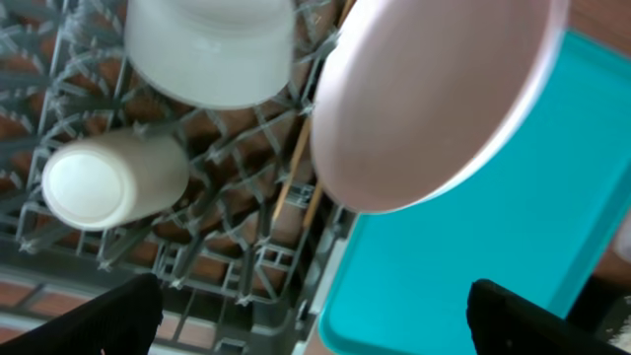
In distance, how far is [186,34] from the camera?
17.7 centimetres

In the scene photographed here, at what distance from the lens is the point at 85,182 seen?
0.195 meters

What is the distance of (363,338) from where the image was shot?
386 mm

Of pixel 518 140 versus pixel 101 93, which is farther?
pixel 518 140

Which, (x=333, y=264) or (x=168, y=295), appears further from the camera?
(x=168, y=295)

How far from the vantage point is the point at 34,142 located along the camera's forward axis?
278 mm

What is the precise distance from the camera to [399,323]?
0.387 meters

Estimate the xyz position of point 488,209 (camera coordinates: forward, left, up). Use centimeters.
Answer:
(36.5, -19.7, -3.5)

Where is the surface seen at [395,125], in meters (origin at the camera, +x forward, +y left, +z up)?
(0.224, -0.055, 0.037)

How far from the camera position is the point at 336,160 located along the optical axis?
0.245m

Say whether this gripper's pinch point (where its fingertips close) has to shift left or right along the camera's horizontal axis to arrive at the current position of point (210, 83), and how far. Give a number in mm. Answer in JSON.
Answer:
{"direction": "left", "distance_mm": 64}

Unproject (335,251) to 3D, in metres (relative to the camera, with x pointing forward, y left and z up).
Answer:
(0.244, -0.015, -0.056)

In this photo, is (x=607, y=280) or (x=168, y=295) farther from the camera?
(x=607, y=280)

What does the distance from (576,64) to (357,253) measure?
310mm

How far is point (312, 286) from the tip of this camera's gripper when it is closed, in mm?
181

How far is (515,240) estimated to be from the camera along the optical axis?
0.379 m

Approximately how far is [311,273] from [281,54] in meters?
0.178

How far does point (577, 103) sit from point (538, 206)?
0.398 feet

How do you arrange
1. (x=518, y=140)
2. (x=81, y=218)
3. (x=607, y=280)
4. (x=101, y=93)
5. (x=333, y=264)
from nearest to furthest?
1. (x=81, y=218)
2. (x=333, y=264)
3. (x=101, y=93)
4. (x=518, y=140)
5. (x=607, y=280)

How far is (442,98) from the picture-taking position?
19.8 cm

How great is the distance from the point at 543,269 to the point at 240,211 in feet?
1.231

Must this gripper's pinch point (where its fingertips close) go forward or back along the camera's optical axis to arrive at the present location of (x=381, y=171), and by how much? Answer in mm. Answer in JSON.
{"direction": "forward", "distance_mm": 121}

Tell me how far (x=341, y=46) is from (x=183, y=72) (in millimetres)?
133

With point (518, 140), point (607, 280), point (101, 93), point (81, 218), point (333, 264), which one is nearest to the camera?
point (81, 218)

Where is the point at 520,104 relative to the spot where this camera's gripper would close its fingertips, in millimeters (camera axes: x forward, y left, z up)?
(51, -95, 68)

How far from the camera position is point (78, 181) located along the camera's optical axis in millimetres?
195

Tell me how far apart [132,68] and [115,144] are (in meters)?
0.106
